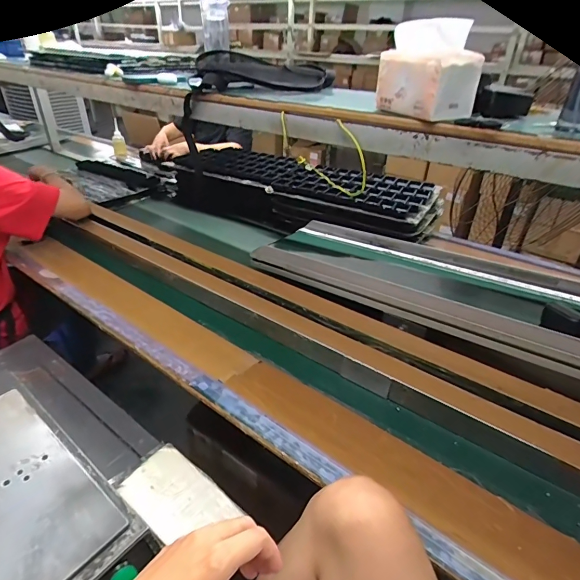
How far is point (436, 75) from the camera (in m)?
0.57
